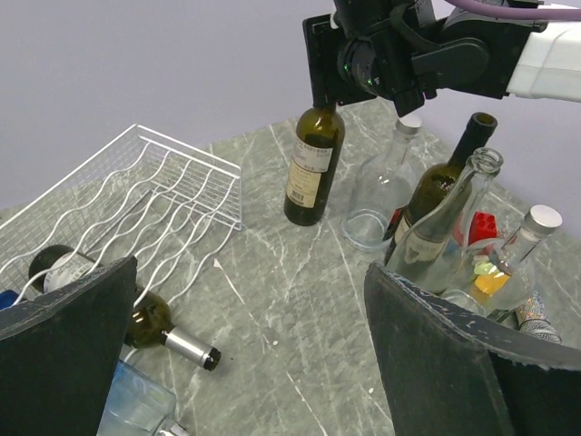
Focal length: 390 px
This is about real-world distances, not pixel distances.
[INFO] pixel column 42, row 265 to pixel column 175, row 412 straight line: 26.9 centimetres
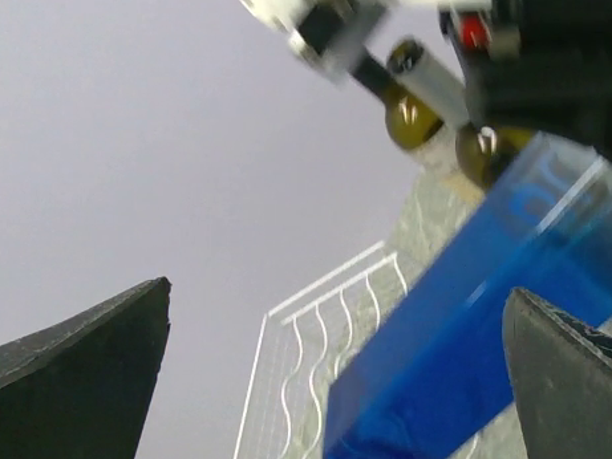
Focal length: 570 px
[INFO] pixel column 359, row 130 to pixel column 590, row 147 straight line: 67.0 centimetres
